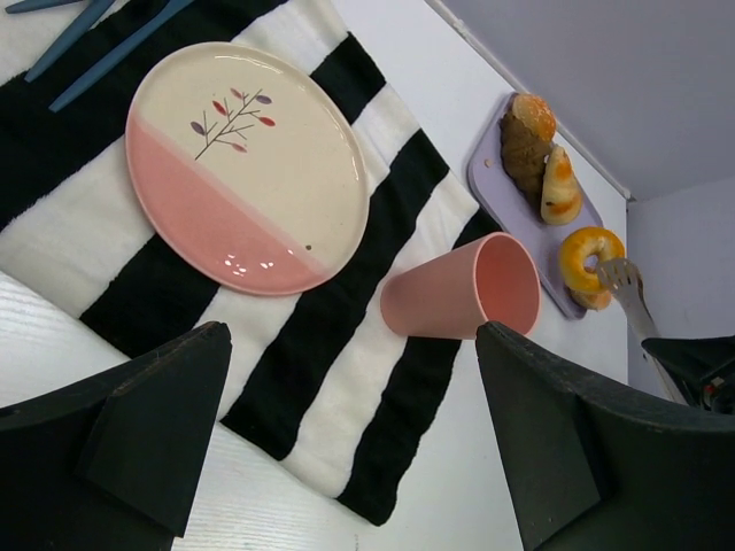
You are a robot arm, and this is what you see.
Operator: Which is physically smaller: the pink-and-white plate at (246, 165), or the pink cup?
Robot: the pink cup
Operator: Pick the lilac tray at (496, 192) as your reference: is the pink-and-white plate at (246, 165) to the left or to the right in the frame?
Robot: left
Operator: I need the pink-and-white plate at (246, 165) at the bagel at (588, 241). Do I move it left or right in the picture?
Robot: right
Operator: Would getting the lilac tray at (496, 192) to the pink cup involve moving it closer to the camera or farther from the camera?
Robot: closer
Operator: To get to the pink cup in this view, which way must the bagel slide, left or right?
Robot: left
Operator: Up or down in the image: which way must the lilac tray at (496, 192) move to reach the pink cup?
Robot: down
